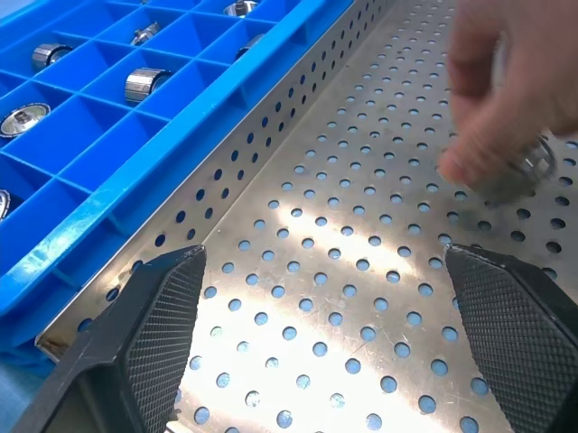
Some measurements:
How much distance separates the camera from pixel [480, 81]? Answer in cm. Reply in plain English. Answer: Roughly 16.9 centimetres.
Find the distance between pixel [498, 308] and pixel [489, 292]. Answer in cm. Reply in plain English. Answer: Around 0.5 centimetres.
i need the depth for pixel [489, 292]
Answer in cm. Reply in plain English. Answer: 8.1 centimetres from the camera.
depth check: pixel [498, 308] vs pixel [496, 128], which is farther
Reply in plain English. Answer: Probably pixel [496, 128].
